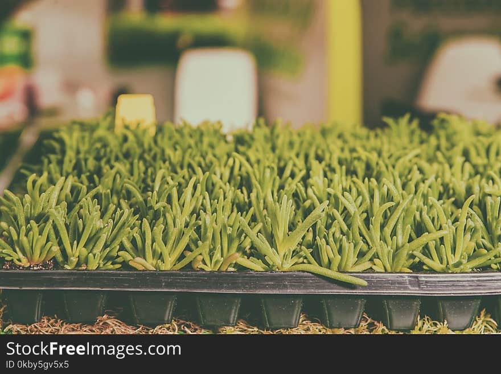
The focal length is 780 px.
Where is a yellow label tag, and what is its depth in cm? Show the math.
Location: (136, 112)
Endpoints: (116, 108), (156, 116)
Size in pixels = √((156 - 116)² + (116 - 108)²) = 41 px
Actual size ≈ 2.9 cm
Depth = focal length · actual size / size in pixels = 780 · 2.9 / 41 = 55.2 cm
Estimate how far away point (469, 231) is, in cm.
39.0
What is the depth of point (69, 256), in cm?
38.2
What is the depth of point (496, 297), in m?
0.383
